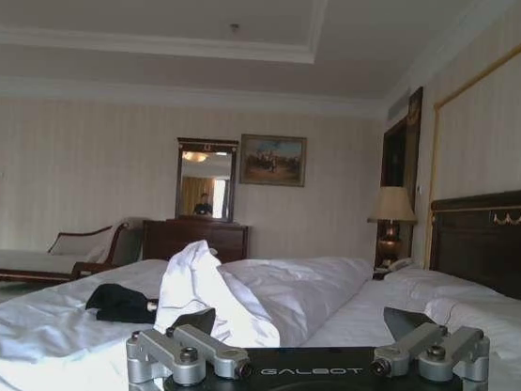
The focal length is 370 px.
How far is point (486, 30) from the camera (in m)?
2.290
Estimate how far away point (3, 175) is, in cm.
442.4
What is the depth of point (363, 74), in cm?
372.3
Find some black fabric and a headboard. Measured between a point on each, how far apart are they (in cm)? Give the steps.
Black fabric: at (121, 304), depth ≈ 122.8 cm
Headboard: at (511, 242), depth ≈ 186.2 cm
Gap in the image plane ≈ 170.6 cm
Depth gap = 186.2 - 122.8 = 63.4 cm
Straight-line distance = √(gap in the image plane² + depth gap²) = √(170.6² + 63.4²) = 182.0 cm
